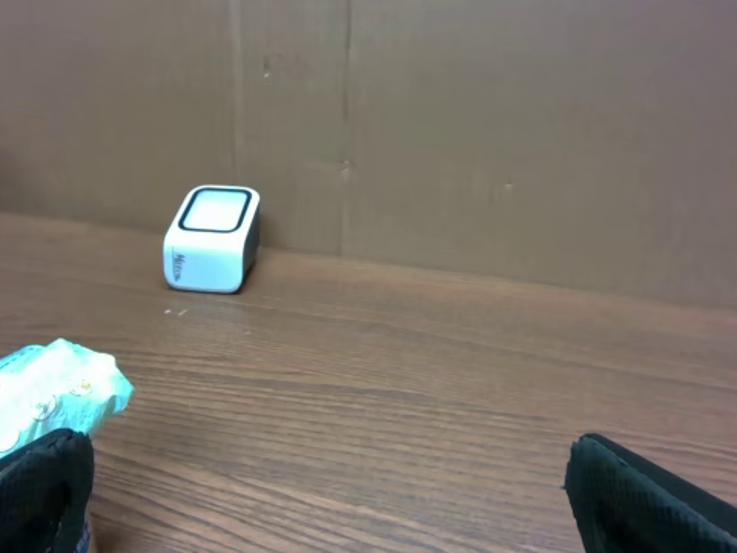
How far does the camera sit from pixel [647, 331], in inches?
Close to 20.7 in.
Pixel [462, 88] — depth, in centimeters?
It's about 54.6 cm away.
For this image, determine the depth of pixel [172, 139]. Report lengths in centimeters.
Roughly 64.5 cm from the viewpoint.
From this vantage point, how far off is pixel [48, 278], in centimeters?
Estimated at 54.7 cm.
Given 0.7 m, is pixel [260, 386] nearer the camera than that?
Yes.
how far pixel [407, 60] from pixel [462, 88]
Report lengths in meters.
Best guess: 0.067 m.
